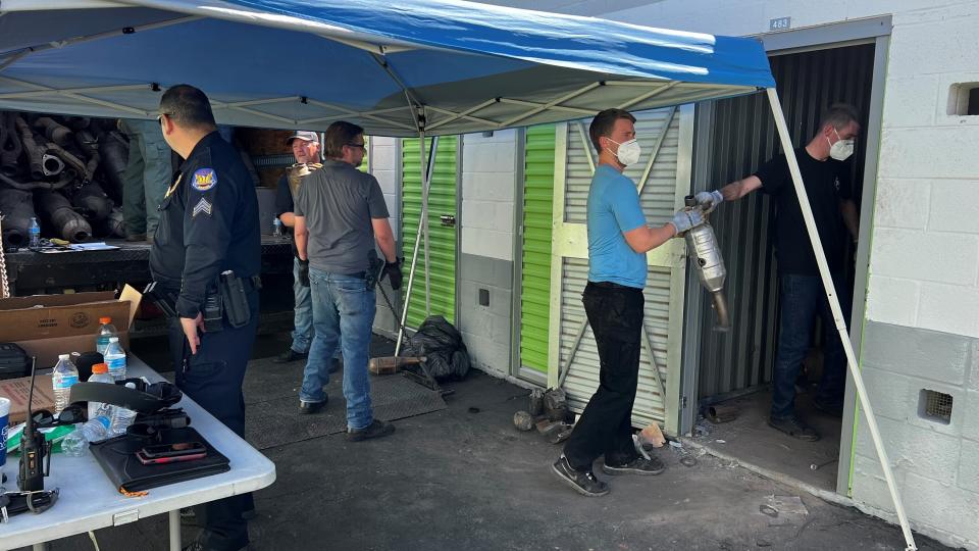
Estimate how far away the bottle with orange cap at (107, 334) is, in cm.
305.4
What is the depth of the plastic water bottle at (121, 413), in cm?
234.2
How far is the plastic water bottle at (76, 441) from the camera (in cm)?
216.6
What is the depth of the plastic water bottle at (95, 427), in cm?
224.0
